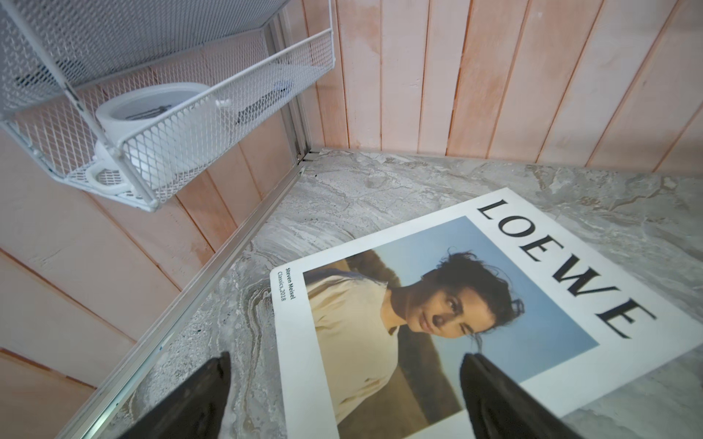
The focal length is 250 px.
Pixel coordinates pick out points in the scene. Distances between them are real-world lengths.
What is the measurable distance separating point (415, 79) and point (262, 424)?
44.5 centimetres

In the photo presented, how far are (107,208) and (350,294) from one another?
0.848 ft

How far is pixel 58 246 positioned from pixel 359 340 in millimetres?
277

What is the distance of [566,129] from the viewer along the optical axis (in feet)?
1.154

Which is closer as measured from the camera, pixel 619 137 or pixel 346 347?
pixel 346 347

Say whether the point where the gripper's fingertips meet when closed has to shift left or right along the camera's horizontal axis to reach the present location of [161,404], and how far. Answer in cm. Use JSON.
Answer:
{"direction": "left", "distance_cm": 5.0}

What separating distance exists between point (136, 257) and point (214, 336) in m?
0.137

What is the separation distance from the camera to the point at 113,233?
0.844ft

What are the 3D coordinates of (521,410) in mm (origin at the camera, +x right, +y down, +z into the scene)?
(48, 47, 67)

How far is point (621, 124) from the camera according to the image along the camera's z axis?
1.070 feet

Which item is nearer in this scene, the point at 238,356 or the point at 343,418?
the point at 343,418

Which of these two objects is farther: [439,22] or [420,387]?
[439,22]

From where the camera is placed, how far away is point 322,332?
18.8cm

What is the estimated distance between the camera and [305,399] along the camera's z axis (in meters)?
0.158

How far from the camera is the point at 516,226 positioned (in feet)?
0.764

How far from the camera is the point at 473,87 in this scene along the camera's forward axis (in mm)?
367

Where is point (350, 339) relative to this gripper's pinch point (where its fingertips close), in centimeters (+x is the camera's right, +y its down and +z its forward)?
(0.3, 2.9, 8.6)

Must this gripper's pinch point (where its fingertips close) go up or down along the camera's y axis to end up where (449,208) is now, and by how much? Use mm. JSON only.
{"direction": "up", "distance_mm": 66}

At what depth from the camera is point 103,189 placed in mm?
178

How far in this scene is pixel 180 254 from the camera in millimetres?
329

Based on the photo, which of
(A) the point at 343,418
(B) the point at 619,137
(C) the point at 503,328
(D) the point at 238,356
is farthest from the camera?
(B) the point at 619,137

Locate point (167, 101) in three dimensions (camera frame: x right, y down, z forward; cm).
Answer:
(-16.6, -10.8, 23.0)

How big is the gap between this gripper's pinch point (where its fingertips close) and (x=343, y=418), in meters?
0.081

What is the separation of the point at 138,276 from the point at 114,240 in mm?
49

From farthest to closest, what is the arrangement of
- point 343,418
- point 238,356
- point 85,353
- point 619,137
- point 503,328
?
point 619,137 > point 85,353 > point 238,356 > point 503,328 > point 343,418

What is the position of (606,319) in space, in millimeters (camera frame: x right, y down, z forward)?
(177, 60, 167)

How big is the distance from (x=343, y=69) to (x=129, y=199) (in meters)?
0.369
